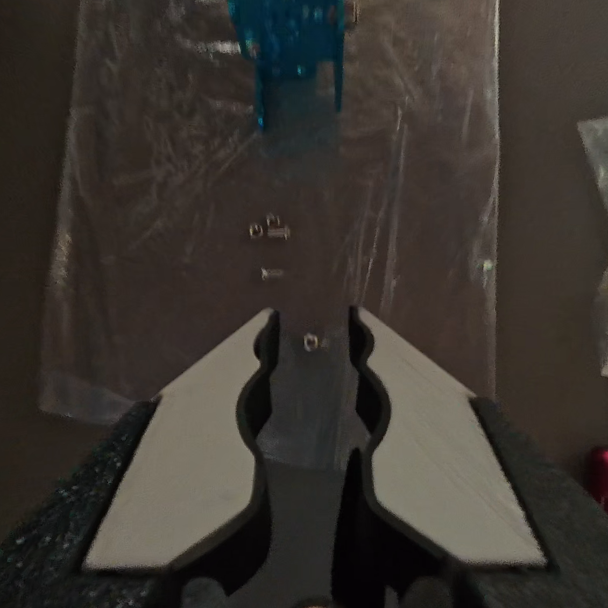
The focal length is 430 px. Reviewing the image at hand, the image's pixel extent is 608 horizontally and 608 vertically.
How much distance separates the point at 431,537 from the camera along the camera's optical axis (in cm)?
6.1

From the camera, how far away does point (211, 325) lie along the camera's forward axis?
0.17 m

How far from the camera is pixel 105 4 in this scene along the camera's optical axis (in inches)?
8.20

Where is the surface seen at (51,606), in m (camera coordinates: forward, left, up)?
(0.055, 0.034, -0.041)

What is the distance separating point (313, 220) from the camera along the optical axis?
17.7 cm

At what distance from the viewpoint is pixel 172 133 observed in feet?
0.63

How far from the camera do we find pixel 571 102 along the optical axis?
7.04 inches

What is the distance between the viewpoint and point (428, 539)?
0.06 meters

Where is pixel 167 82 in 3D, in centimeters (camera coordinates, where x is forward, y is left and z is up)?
(19.7, 5.6, 9.0)

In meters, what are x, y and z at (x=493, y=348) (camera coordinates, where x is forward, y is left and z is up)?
(0.159, -0.071, -0.018)

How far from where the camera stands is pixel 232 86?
0.19 metres

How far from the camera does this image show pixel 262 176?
0.18m
